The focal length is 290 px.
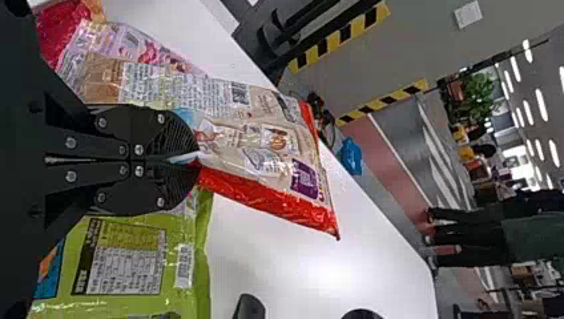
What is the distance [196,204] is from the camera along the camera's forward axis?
0.320m

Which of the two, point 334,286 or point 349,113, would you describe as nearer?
point 334,286

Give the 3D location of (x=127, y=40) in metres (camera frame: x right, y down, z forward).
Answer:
(-0.175, -0.130, 0.315)

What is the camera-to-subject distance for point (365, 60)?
2.081m

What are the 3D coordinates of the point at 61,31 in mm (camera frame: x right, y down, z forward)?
(-207, -117, 264)

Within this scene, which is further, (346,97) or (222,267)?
(346,97)

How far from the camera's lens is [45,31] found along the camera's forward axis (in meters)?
0.257

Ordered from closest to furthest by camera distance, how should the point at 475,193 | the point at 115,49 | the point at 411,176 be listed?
the point at 115,49
the point at 411,176
the point at 475,193

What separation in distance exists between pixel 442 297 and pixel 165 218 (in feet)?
13.417

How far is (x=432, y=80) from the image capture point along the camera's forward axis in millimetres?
2066

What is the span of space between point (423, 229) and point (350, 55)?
8.898 feet

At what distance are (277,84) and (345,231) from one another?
1577mm

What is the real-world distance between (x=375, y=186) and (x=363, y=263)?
2.331 m

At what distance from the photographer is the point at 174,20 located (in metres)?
0.441

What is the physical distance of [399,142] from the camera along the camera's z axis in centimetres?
422.0

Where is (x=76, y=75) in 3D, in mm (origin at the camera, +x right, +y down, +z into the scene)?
(-190, -75, 258)

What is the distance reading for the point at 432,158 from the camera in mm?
5970

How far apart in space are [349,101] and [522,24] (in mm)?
1146

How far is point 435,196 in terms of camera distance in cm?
492.7

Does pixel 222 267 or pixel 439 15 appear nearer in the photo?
pixel 222 267

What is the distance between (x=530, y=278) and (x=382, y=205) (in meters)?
8.072

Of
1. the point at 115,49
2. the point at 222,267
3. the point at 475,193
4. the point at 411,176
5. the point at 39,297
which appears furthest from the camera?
the point at 475,193

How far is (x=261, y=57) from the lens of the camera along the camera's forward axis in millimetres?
1996
